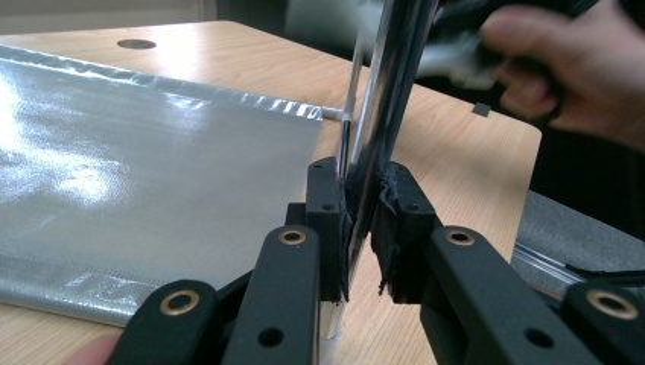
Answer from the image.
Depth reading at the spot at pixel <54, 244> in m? 0.174 m, roughly.
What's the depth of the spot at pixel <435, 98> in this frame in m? The depth is 0.479 m.
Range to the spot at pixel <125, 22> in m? Roughly 1.537 m from the viewpoint.
